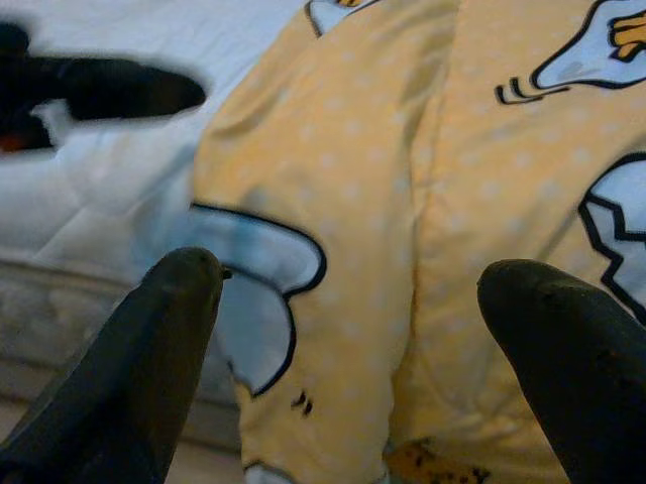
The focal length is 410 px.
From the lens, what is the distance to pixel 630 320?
0.221ft

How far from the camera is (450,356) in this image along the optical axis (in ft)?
0.88

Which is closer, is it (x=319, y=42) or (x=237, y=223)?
(x=237, y=223)

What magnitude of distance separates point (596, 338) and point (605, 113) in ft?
0.83

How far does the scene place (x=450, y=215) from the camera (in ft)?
0.80

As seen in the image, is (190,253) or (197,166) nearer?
(190,253)

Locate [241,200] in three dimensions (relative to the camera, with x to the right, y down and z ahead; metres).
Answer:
(-0.053, -0.026, 0.277)

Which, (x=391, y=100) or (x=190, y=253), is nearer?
(x=190, y=253)

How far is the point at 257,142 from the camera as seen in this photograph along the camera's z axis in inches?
11.72

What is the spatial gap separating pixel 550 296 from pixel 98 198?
328mm

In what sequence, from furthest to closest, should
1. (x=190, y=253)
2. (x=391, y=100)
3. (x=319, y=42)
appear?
1. (x=319, y=42)
2. (x=391, y=100)
3. (x=190, y=253)

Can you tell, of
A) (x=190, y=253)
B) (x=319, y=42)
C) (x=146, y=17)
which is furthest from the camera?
(x=146, y=17)

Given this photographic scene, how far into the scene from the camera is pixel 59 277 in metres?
0.35

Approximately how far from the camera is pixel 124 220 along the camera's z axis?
0.31 meters

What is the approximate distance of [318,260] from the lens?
25.5cm

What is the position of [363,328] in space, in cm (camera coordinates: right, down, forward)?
(2.7, 5.6, 25.5)

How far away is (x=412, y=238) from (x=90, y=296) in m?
0.28

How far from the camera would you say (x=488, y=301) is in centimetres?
9.9

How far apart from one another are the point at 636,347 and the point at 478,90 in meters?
0.26

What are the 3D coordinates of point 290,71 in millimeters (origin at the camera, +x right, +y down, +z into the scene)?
(-25, -140, 340)

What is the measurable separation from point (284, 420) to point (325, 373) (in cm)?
6.2

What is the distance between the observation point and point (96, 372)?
5.8 cm

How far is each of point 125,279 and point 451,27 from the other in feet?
1.10
